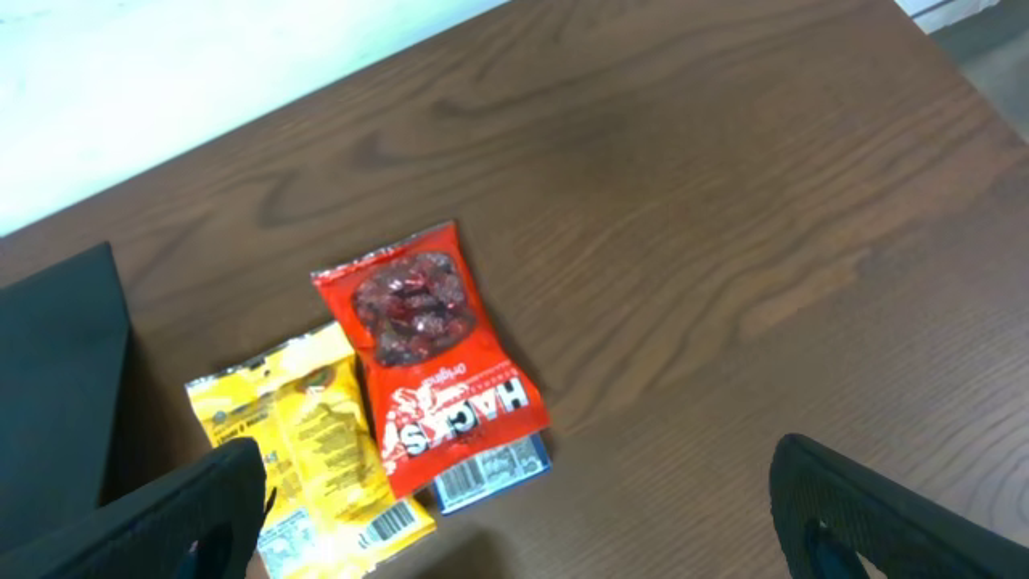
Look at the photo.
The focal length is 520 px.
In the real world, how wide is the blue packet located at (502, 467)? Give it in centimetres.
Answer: 2.6 cm
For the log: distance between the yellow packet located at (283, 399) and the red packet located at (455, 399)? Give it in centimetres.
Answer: 11.7 cm
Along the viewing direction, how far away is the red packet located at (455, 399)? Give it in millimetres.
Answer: 346 mm
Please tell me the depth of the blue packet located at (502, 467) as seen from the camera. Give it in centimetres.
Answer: 33.8 cm
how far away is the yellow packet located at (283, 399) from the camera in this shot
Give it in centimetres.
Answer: 35.1 cm
